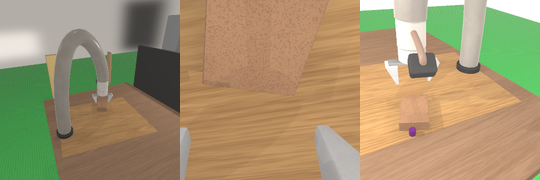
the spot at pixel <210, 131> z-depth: 235 mm.
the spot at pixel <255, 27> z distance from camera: 141 mm.
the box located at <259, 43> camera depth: 148 mm.
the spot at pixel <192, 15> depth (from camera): 160 mm.
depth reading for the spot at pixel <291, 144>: 253 mm.
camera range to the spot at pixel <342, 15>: 167 mm.
